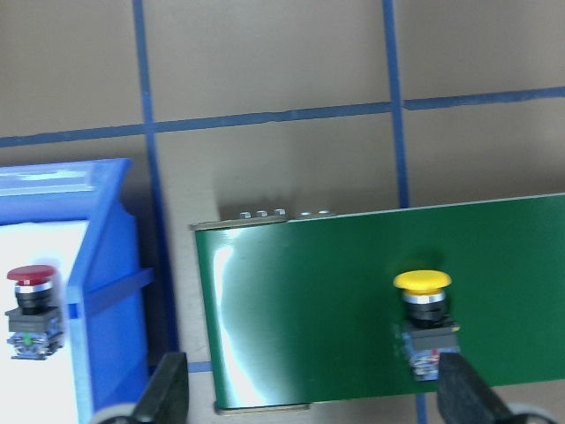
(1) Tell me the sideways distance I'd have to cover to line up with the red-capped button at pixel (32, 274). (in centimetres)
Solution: 22.7 to the left
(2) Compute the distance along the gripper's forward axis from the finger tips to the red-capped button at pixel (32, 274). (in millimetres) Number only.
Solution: 183
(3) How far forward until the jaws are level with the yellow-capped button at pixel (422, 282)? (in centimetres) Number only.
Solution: 15.7
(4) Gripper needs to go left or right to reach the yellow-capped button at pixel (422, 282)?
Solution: right
